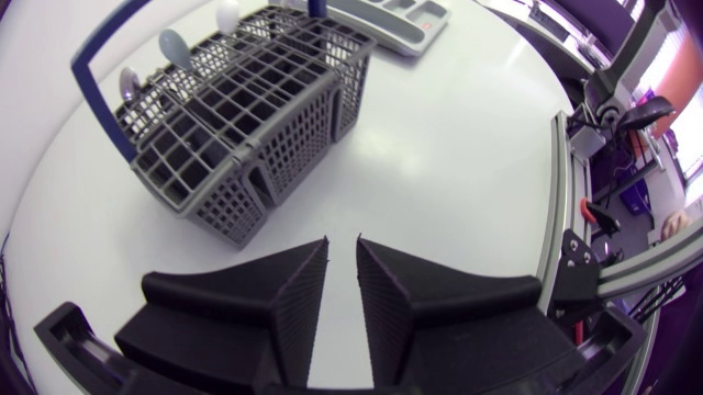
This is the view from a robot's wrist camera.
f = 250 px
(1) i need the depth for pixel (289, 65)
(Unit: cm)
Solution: Approximately 18.3 cm
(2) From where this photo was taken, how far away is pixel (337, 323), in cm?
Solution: Approximately 20.3 cm
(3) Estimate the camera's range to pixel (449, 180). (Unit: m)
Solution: Approximately 0.281 m
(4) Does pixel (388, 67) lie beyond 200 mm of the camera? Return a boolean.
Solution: True
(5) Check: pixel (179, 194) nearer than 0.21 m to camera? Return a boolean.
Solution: True
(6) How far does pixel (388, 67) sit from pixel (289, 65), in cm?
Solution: Approximately 23.5 cm
